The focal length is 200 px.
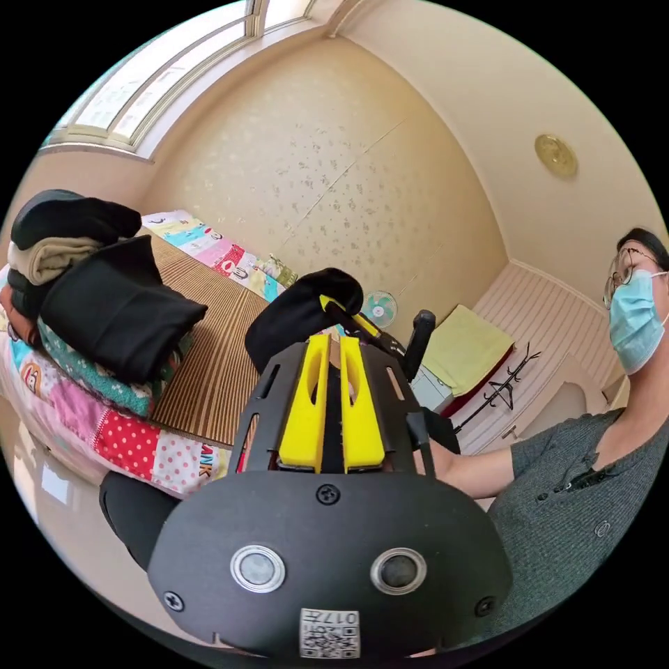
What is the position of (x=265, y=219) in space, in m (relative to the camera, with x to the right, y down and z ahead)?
(-0.670, -1.136, 1.546)

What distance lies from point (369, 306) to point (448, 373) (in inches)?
53.99

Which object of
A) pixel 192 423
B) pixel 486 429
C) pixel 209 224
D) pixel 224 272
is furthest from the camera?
pixel 486 429

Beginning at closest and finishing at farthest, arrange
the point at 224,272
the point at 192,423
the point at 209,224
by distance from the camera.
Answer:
1. the point at 192,423
2. the point at 224,272
3. the point at 209,224

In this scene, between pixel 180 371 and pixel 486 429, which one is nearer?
pixel 180 371

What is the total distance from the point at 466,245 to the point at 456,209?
526 mm

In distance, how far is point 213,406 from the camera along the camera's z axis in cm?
43.7

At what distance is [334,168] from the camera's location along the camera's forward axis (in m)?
1.426

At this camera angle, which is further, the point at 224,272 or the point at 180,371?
the point at 224,272

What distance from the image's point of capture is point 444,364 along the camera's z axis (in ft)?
7.767

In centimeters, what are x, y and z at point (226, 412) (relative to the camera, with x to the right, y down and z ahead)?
(-29.6, 18.9, 45.5)

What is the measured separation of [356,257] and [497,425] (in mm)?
2660

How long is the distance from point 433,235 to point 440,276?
558 mm

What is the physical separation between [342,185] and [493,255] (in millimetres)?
2488

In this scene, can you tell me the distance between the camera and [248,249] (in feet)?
5.360

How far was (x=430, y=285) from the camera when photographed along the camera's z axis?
7.709 ft

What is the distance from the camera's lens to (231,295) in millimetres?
900

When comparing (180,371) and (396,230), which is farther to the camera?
(396,230)

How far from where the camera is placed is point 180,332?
0.353 metres

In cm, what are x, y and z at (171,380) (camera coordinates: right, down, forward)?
(-42.1, 9.8, 38.2)

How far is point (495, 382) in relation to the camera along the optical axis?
2.003 metres

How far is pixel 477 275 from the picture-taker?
2.415 meters

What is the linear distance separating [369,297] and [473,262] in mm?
1797
